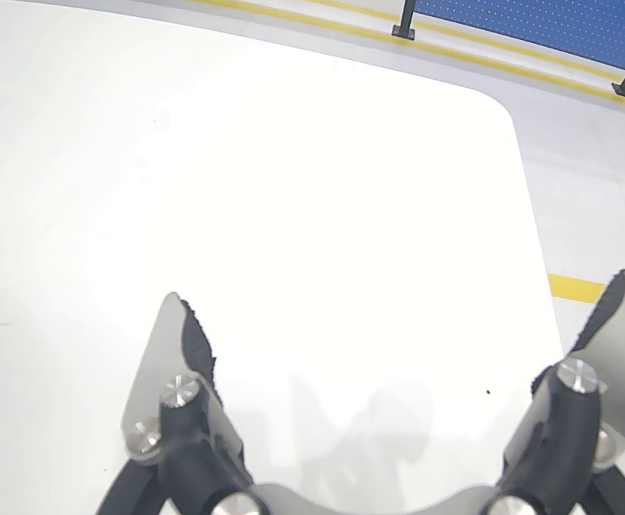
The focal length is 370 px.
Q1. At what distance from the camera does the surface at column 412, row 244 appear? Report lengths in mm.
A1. 271 millimeters.

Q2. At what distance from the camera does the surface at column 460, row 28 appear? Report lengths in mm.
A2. 2276 millimeters.

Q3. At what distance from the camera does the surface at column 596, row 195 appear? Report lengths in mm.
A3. 1489 millimeters.

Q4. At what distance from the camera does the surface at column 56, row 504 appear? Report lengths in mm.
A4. 174 millimeters.

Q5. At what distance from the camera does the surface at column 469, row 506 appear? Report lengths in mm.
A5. 56 millimeters.

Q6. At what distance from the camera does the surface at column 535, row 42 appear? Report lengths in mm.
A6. 2122 millimeters.

